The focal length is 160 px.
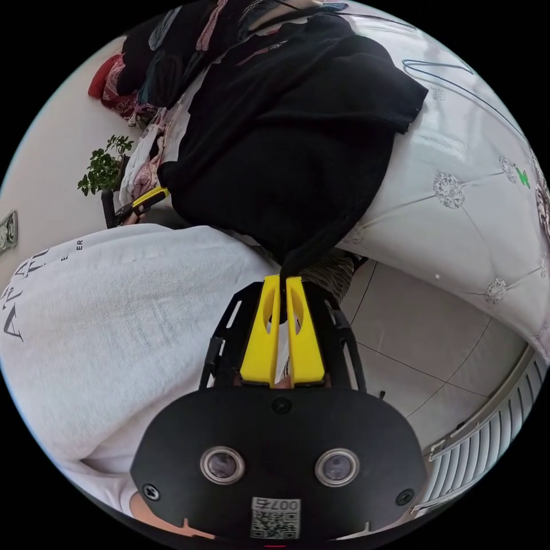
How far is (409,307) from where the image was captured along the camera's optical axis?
729 mm

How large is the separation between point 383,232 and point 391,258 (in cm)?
3.4

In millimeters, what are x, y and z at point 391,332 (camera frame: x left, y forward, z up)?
(-736, 809, -327)

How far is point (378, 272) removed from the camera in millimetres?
812

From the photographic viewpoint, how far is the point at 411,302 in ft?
2.364

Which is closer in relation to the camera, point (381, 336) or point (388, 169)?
point (388, 169)

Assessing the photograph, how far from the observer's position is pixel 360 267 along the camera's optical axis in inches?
34.24

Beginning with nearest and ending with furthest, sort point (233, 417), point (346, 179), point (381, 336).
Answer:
point (233, 417) < point (346, 179) < point (381, 336)

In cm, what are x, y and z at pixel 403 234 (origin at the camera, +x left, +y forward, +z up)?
(-13.2, 12.6, 4.6)

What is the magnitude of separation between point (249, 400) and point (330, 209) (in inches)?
7.40

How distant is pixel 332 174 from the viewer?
0.148m

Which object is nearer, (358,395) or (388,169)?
(358,395)

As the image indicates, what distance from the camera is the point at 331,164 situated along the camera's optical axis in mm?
144

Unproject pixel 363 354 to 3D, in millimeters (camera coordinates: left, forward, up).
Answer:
(-607, 907, -497)

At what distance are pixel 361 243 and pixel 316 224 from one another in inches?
2.32

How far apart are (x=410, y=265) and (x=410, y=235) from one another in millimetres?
37

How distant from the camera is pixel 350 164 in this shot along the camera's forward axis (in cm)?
13.3

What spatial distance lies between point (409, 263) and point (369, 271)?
81.7 cm

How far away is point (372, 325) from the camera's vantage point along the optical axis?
2.850 ft

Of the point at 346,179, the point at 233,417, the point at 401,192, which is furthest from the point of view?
the point at 346,179

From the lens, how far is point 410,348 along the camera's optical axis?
0.733 meters

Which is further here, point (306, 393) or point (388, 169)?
point (388, 169)

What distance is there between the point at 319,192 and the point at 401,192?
0.299ft
